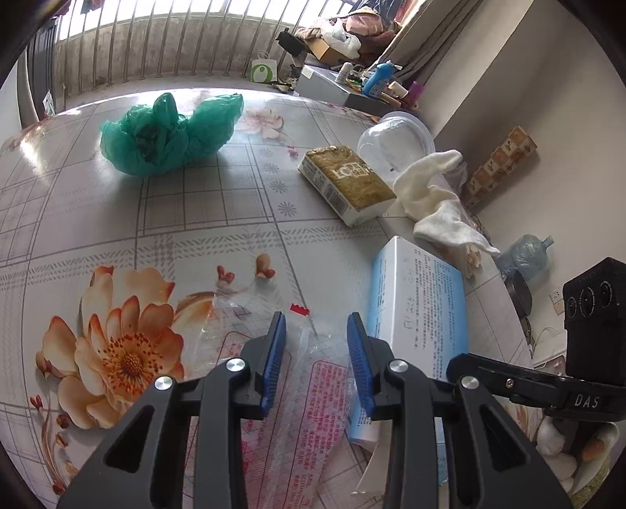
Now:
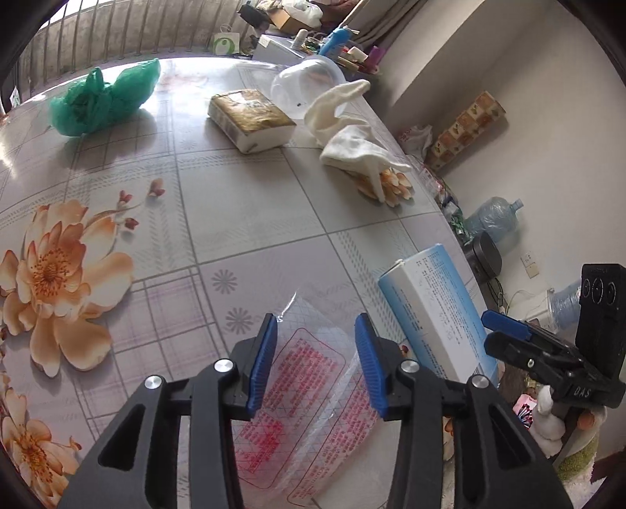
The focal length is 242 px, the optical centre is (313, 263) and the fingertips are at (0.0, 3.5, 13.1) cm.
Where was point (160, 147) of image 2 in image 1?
[256, 210]
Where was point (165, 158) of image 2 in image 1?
[265, 226]
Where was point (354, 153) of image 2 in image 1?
[456, 238]
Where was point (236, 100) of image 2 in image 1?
[336, 162]
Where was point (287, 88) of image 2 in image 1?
[378, 149]
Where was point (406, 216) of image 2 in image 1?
[479, 286]
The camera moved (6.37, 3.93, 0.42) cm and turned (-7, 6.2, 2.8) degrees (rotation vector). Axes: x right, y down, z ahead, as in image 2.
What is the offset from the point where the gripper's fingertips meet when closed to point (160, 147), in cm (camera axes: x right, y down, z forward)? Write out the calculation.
Match in image 1: (256, 210)
Lens distortion: too large to triangulate
Estimated depth ≈ 15.1 cm
Right of the camera ≈ -12.4 cm
Down from the camera ≈ -9.5 cm
Offset = (right, down, depth) - fingertips = (-12.4, -9.5, 15.1) - (0.0, 3.5, 13.1) = (-12.4, -13.0, 2.0) cm
Would the fingertips close on that exact spot? no
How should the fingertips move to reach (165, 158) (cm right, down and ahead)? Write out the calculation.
Match in image 1: (265, 226)
Lens distortion: too large to triangulate
Estimated depth ≈ 14.9 cm
Right of the camera ≈ -11.5 cm
Down from the camera ≈ -8.2 cm
Offset = (right, down, depth) - fingertips = (-11.5, -8.2, 14.9) - (0.0, 3.5, 13.1) = (-11.5, -11.7, 1.8) cm
Would the fingertips close on that exact spot? no
